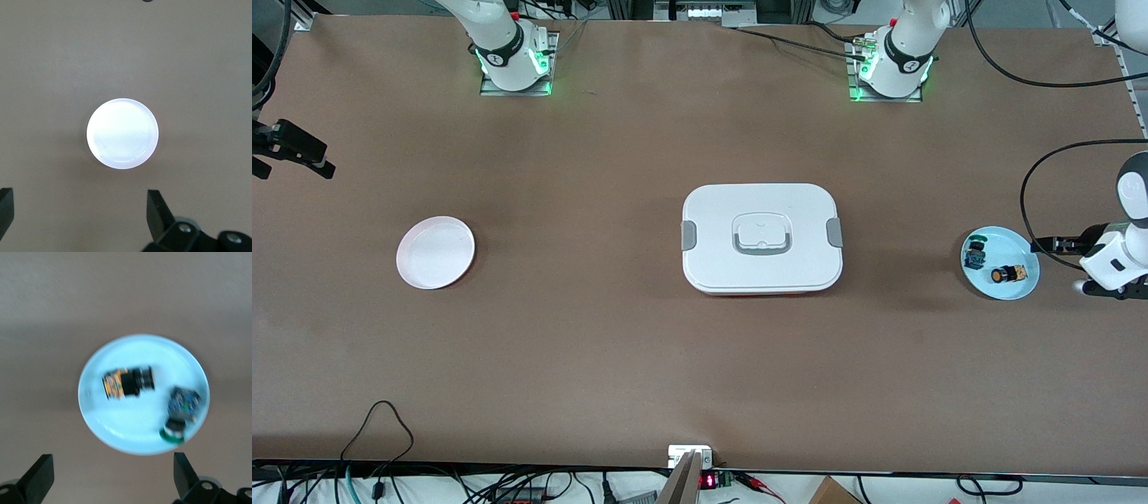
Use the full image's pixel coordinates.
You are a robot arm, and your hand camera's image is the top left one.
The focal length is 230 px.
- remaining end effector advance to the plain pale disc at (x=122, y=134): 17 inches
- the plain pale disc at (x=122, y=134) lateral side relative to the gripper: right
